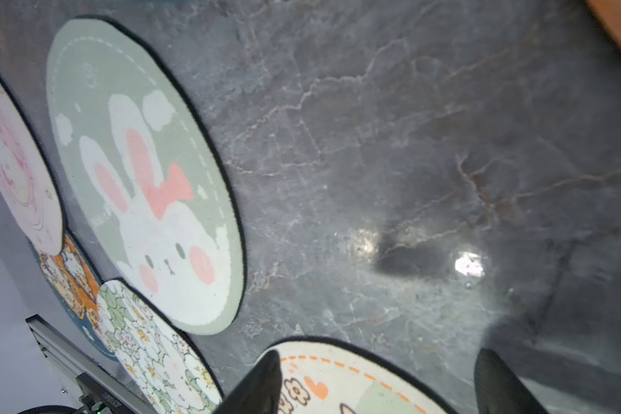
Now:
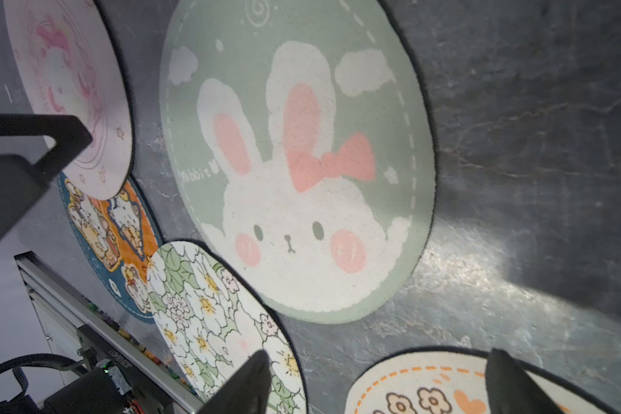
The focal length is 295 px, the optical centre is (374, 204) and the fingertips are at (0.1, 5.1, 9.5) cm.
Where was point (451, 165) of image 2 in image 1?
[235, 175]
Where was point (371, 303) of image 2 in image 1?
[231, 308]
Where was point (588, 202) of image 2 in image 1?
[319, 186]
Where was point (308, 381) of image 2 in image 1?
[224, 391]
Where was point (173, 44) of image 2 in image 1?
[54, 113]
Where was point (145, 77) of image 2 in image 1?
[50, 144]
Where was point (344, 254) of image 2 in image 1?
[200, 268]
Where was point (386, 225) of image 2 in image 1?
[214, 236]
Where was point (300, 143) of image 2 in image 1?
[146, 178]
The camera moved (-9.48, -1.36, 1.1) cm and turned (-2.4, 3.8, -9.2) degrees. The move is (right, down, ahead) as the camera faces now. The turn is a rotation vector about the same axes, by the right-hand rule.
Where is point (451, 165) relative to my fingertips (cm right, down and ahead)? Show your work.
In image 1: (235, 175)
Lens distortion: small
Corrected for the turn = (235, 175) rotated by (2.4, -3.8, 9.2) degrees = (217, 137)
Parallax in x = 217 − 451 = -234 px
Pixels from centre = 217 − 374 = -157 px
Depth = (focal length × move right − pixels from centre × move ahead) / parallax = (295 × (-9.48) − (-157) × 1.1) / (-234) = (-2796.6 − (-172.7)) / (-234) = -2623.9 / (-234) = 11.2 cm
Right of the camera = (x − centre x) × depth / focal length = (451 − 374) × 11.2 / 295 = 2.9 cm
Down from the camera = (y − centre y) × depth / focal length = (165 − 204) × 11.2 / 295 = -1.5 cm
From the fingertips = (right, down, depth) − fingertips = (2.9, -1.5, 11.2) − (0.1, 5.1, 9.5) = (2.8, -6.6, 1.7) cm
Between the fingers? no
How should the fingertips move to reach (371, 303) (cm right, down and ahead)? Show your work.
In image 1: (231, 308)
Lens distortion: small
Corrected for the turn = (231, 308) rotated by (2.4, -3.8, 9.2) degrees = (194, 272)
Parallax in x = 194 − 371 = -177 px
Pixels from centre = 194 − 374 = -180 px
Depth = (focal length × move right − pixels from centre × move ahead) / parallax = (295 × (-9.48) − (-180) × 1.1) / (-177) = (-2796.6 − (-198)) / (-177) = -2598.6 / (-177) = 14.7 cm
Right of the camera ≈ -0.1 cm
Down from the camera ≈ 4.6 cm
From the fingertips = (right, down, depth) − fingertips = (-0.1, 4.6, 14.7) − (0.1, 5.1, 9.5) = (-0.2, -0.5, 5.2) cm
Between the fingers? no
